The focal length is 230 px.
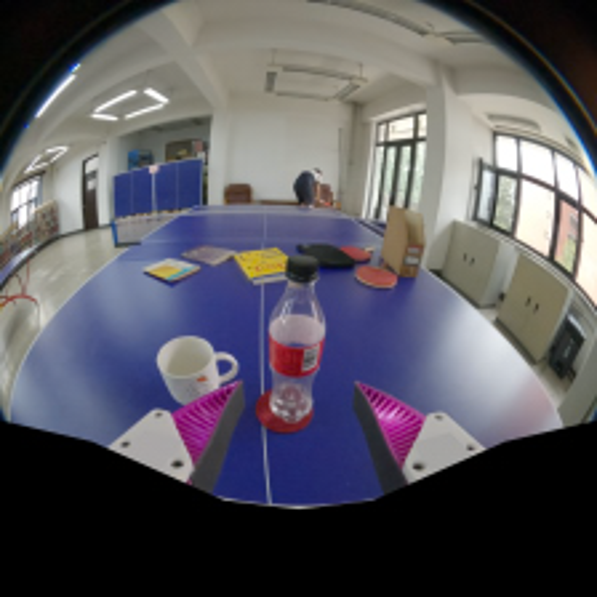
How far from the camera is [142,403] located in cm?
29.7

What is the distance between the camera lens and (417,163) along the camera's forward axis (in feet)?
11.648

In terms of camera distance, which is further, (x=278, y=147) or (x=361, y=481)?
(x=278, y=147)

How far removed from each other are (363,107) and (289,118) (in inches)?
83.23

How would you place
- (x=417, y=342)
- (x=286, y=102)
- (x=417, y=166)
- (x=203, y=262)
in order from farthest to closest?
1. (x=286, y=102)
2. (x=417, y=166)
3. (x=203, y=262)
4. (x=417, y=342)

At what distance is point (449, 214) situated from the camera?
260.1 centimetres

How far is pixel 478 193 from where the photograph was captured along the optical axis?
2508 millimetres

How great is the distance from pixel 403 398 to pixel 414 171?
469.7 cm

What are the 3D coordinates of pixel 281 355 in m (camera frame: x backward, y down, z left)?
(-0.241, 0.061, 0.019)

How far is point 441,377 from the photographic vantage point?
405 mm

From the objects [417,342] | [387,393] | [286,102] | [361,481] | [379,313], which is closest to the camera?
[361,481]

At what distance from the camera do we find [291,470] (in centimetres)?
24.6

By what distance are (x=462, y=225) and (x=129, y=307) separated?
137.84 inches

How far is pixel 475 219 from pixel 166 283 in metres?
4.043

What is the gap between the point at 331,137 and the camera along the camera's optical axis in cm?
529.3

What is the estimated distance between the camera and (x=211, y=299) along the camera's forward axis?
614 mm

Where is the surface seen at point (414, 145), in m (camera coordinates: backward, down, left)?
(-3.411, -3.003, -2.275)

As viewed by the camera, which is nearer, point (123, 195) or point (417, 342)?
point (417, 342)

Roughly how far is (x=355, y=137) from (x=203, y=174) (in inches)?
170.98

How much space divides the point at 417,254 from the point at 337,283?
36.7cm

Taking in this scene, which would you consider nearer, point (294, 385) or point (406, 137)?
point (294, 385)

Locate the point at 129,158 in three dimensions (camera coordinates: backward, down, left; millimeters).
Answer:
(-5186, -4816, 5875)

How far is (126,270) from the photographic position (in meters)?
0.756
